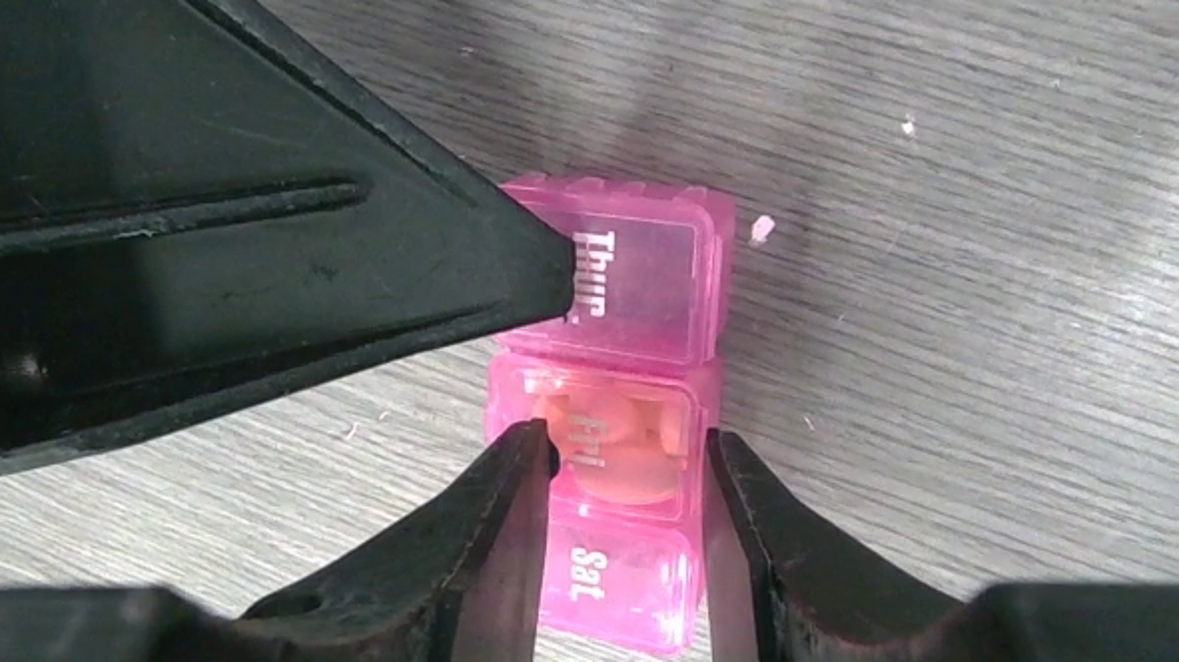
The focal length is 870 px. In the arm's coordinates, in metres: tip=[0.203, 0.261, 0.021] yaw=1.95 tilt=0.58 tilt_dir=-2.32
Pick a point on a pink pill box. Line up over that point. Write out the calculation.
Pink pill box: at (605, 369)
Spot straight below the gripper: (619, 449)
Error right in the image ≈ -0.002 m
Error up in the image ≈ 0.017 m
Image right, in the arm's axes = (cos(yaw), sin(yaw)) = (cos(1.95), sin(1.95)) = (-0.370, 0.929)
Image up, in the arm's axes = (-sin(yaw), cos(yaw)) = (-0.929, -0.370)
Move = error right × image right + error up × image up = -0.002 × (-0.370, 0.929) + 0.017 × (-0.929, -0.370) = (-0.015, -0.008) m
New position = tip + move = (0.203, 0.261) + (-0.015, -0.008) = (0.188, 0.253) m
Length of the move = √((-0.015)² + (-0.008)²) = 0.017 m
Lined up already (within 0.02 m)? 0.017 < 0.02, so yes
